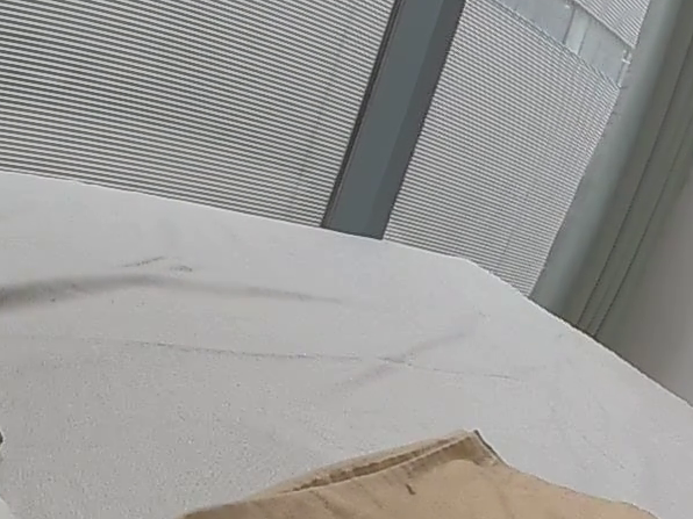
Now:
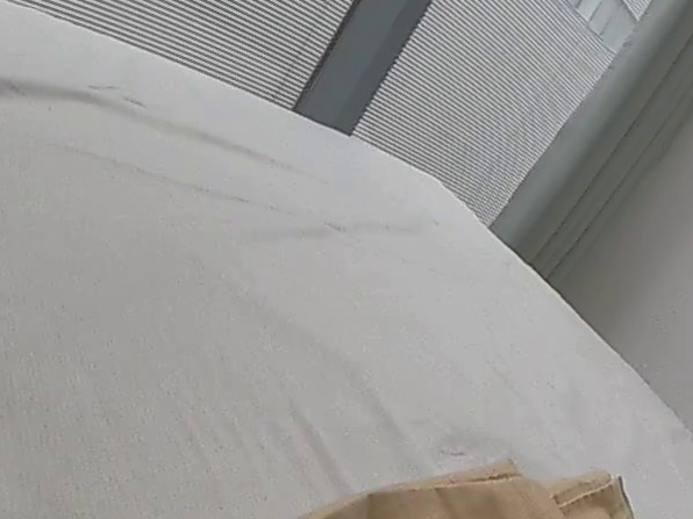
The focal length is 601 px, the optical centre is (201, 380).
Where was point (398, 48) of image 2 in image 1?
[411, 146]
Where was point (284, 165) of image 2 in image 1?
[331, 299]
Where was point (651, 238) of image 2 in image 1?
[691, 269]
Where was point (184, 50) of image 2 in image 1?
[210, 189]
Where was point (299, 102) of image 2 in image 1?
[327, 214]
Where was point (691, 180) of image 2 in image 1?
out of view
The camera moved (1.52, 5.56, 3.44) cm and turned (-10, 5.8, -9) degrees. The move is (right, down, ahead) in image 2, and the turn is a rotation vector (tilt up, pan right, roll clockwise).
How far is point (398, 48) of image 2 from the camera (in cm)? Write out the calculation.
In image 1: (411, 146)
Lens distortion: too large to triangulate
Depth ~ 123.4 cm
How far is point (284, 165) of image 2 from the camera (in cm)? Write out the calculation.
In image 1: (331, 299)
Lens distortion: too large to triangulate
Depth ~ 75.5 cm
